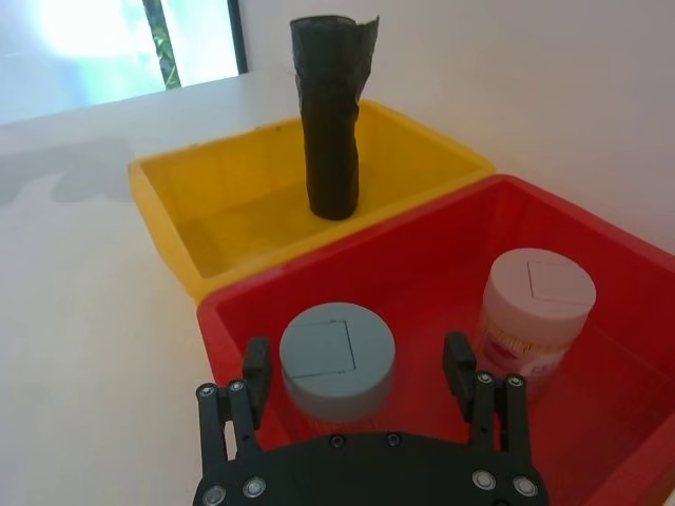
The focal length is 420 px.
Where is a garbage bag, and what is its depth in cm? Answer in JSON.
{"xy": [333, 47], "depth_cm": 28.2}
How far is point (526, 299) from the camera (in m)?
0.199
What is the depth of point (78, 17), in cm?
122.1
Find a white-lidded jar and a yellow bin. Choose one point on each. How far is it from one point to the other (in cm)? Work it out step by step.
White-lidded jar: pixel (540, 295), depth: about 20.0 cm
Yellow bin: pixel (224, 206), depth: about 39.7 cm
Offset in the image plane: about 21.6 cm
Depth offset = 39.7 - 20.0 = 19.7 cm
Distance = sqrt(offset in the image plane^2 + depth offset^2) = sqrt(21.6^2 + 19.7^2) = 29.2 cm
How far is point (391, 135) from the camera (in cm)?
39.9
